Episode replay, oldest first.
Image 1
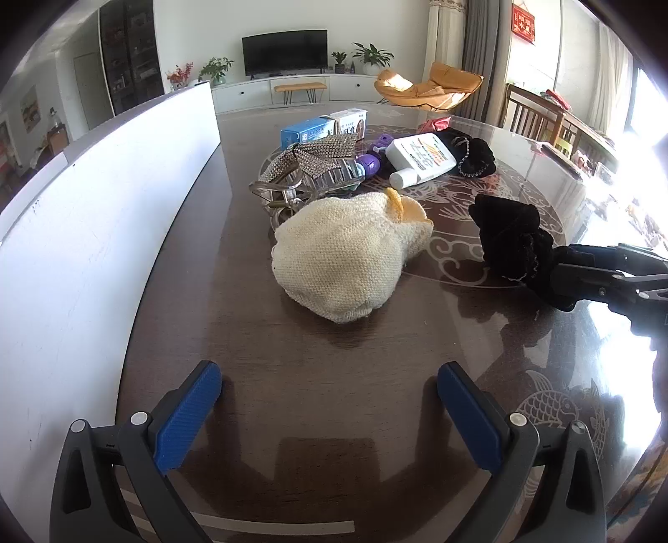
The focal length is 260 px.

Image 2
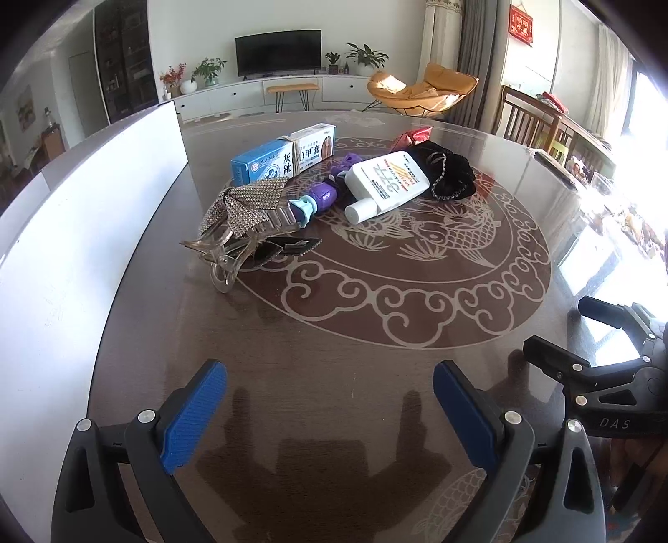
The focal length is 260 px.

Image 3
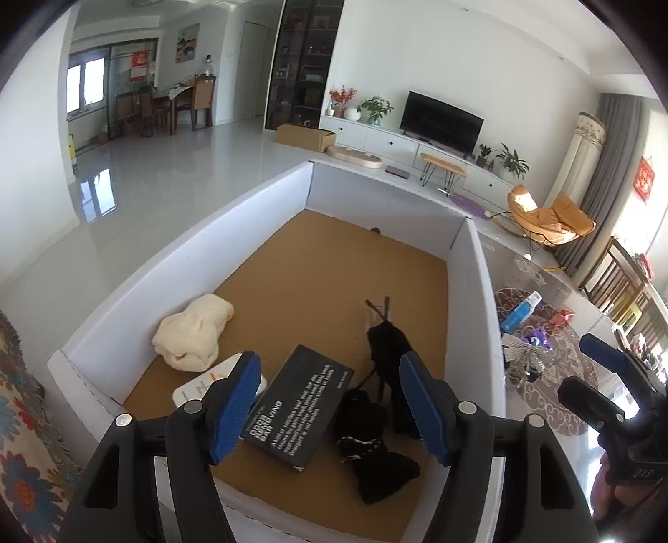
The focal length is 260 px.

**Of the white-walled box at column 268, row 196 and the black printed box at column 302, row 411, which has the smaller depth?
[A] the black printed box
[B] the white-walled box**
A

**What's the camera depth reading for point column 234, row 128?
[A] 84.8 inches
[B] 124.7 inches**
B

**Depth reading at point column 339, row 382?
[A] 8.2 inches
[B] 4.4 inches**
A

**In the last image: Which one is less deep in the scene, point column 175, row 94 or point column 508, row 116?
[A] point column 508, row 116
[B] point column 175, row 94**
A

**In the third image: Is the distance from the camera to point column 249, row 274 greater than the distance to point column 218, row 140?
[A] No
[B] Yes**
A

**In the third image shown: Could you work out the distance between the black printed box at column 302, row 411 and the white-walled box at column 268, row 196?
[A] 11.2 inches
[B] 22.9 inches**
A

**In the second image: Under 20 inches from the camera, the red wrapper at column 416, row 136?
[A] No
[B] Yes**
B

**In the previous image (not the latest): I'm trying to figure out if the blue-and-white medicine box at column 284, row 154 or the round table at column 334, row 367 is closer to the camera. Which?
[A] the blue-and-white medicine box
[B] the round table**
B

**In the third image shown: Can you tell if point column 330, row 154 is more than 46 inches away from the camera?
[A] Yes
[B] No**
A

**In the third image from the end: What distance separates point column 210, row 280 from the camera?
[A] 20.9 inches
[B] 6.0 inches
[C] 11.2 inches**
B

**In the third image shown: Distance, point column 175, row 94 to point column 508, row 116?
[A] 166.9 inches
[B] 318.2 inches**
A

